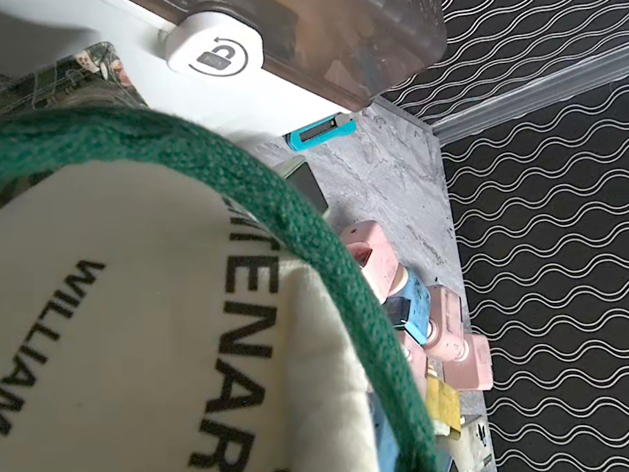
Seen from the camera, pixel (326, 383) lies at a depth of 3.7 inches.
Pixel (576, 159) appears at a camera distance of 32.9 inches.
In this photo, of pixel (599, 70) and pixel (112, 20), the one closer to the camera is pixel (112, 20).
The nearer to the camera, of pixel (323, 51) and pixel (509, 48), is pixel (323, 51).
